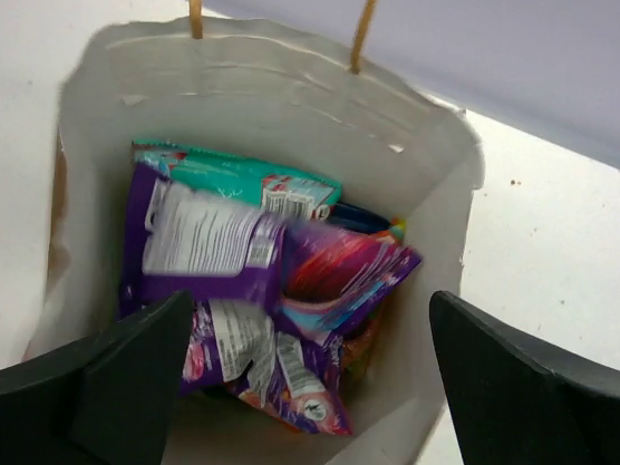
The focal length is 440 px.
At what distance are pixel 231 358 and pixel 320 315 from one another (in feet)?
0.174

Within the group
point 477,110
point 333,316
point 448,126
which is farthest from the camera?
point 477,110

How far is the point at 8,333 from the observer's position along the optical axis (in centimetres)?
37.4

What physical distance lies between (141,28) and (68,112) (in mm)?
45

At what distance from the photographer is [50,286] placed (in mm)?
177

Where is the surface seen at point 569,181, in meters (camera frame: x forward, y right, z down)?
(0.507, 0.302, -0.060)

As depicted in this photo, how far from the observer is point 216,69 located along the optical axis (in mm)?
212

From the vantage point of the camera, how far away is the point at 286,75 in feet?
0.709

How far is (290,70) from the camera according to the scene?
0.214 m

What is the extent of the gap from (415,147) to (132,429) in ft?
0.600

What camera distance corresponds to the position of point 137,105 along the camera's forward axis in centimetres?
21.4

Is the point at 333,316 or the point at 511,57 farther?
the point at 511,57

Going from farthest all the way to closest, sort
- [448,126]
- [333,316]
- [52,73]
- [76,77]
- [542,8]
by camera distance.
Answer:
[52,73] > [542,8] > [333,316] > [448,126] > [76,77]

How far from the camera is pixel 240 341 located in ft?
0.737

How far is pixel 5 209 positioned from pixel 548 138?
0.584 m

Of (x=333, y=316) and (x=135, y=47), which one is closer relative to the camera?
(x=135, y=47)

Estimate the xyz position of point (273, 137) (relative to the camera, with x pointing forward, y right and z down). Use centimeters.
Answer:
(25.7, -2.1, -5.5)

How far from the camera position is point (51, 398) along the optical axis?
70mm

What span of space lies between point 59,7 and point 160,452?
0.513 m

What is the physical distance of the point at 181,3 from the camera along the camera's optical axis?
49.2 centimetres

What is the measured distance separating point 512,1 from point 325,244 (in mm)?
316

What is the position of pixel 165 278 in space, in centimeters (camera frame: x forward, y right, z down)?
(22.8, -7.5, 2.4)

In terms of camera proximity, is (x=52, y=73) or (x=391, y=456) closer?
(x=391, y=456)
